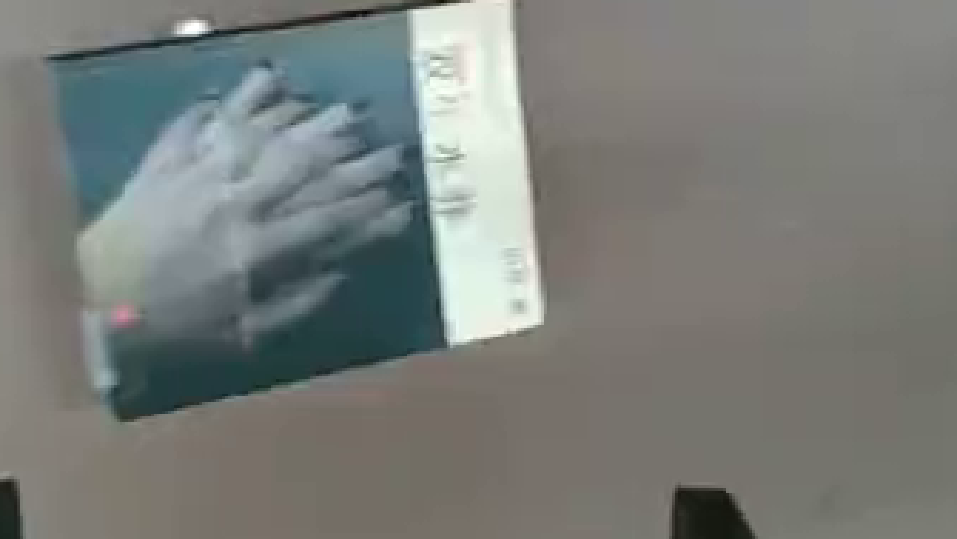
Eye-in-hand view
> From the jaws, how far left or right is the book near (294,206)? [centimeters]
left 5.1
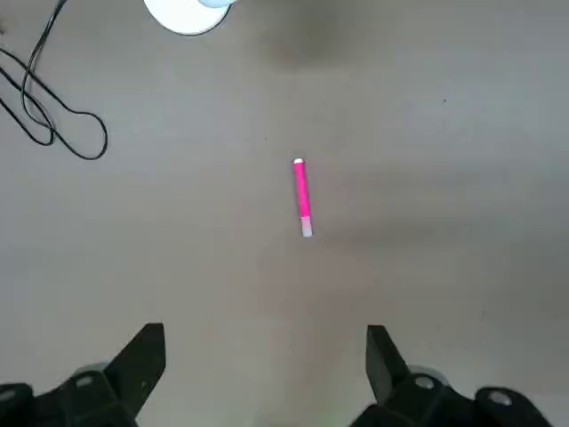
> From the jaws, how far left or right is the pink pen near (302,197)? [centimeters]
right 2.9
